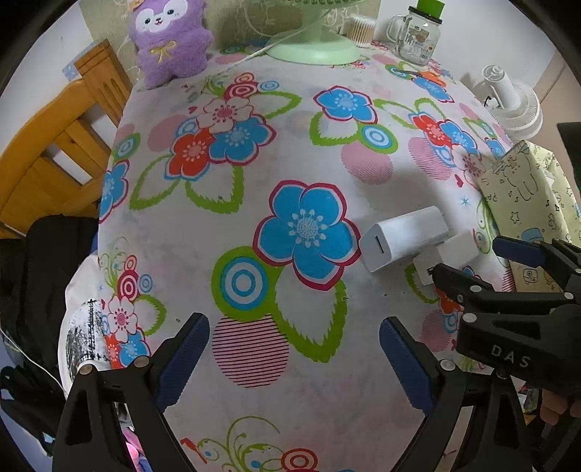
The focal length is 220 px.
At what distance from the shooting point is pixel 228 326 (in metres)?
0.158

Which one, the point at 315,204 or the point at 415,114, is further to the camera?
the point at 415,114

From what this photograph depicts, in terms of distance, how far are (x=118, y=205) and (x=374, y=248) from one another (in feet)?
0.847

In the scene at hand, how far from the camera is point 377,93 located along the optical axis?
0.239m

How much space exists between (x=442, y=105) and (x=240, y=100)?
322 mm

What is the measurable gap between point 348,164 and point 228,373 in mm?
210

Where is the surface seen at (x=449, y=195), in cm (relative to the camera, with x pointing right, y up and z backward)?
(17.0, 6.3, -19.3)

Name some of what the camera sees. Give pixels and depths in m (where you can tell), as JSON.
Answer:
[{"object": "smaller charger", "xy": [450, 254], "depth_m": 0.135}, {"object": "wooden chair", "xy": [51, 153]}, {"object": "larger charger", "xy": [407, 238], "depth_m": 0.131}, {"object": "purple plush toy", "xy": [171, 40]}, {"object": "pale green fabric box", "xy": [523, 196]}]

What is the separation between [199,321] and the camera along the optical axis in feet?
0.352

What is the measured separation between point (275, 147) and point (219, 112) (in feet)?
0.329

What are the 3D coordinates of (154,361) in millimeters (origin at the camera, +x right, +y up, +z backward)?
(-55, -43, -69)

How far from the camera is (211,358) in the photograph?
0.150 m

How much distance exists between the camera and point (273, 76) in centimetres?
24.7

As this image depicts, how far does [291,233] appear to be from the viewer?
17.8 cm

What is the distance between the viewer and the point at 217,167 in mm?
197

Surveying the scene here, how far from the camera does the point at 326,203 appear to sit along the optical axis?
0.186 meters

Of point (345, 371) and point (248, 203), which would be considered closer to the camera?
point (345, 371)

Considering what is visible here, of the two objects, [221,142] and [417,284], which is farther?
[221,142]
